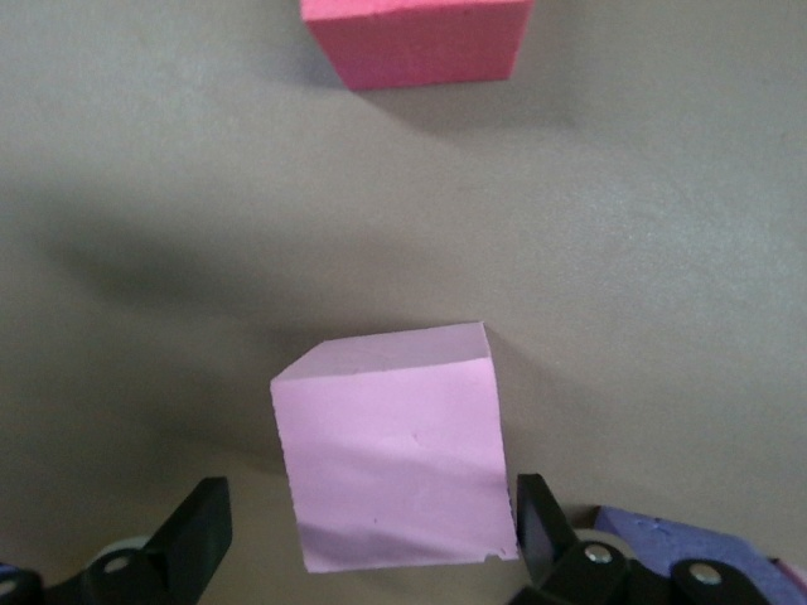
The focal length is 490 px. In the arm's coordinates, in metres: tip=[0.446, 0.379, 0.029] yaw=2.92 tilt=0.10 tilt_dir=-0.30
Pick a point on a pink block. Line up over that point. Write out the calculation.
Pink block: at (391, 460)
Spot straight below the gripper: (374, 481)
Offset right in the picture ≈ 0.010 m
Offset up in the picture ≈ 0.020 m
Picture right, in the arm's axes = (cos(yaw), sin(yaw)) = (cos(2.92), sin(2.92)) = (-0.976, 0.220)
Picture up, in the arm's axes = (-sin(yaw), cos(yaw)) = (-0.220, -0.976)
Move = offset right · picture right + offset up · picture up = 0.010 · (-0.976, 0.220) + 0.020 · (-0.220, -0.976) = (-0.014, -0.017) m
Target = tip + move = (0.446, 0.379) + (-0.014, -0.017) = (0.432, 0.362) m
Length of the move = √((-0.014)² + (-0.017)²) = 0.022 m
Already lined up (within 0.02 m)? 0.022 ≥ 0.02, so no
